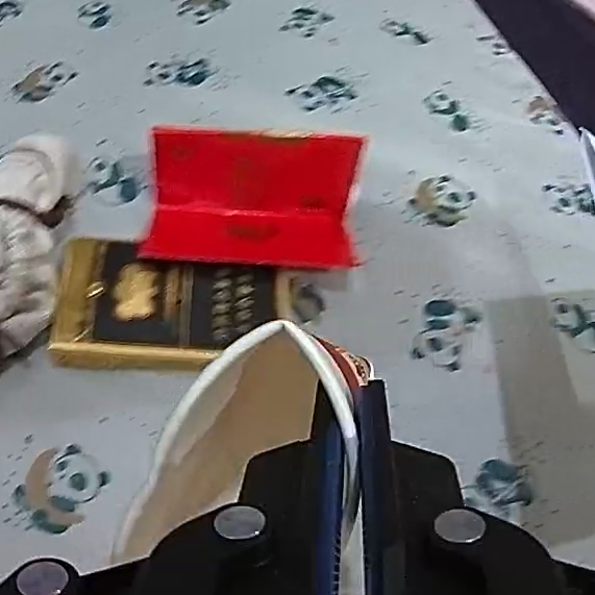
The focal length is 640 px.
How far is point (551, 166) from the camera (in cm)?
35.0
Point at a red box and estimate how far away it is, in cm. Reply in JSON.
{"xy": [236, 196], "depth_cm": 28.1}
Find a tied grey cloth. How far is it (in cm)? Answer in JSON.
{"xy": [27, 187], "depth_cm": 23.9}
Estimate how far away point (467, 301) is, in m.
0.281
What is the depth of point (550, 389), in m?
0.259
